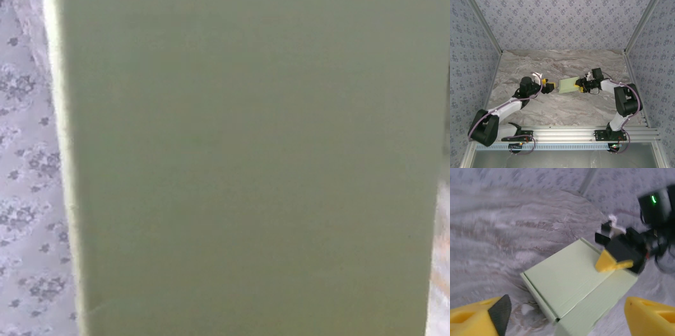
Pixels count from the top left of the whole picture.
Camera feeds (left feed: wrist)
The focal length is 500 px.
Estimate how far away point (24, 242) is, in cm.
70.6
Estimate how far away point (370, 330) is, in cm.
6.1
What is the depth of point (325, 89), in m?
0.053
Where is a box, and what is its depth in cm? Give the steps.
Pixel: (251, 176)
Opposite edges: (64, 174), (437, 174)
Apparent size = 437 - 64 = 373 px
Physical size ~ 4.1 cm
Depth = focal length * physical size / apparent size = 500 * 4.1 / 373 = 5.5 cm
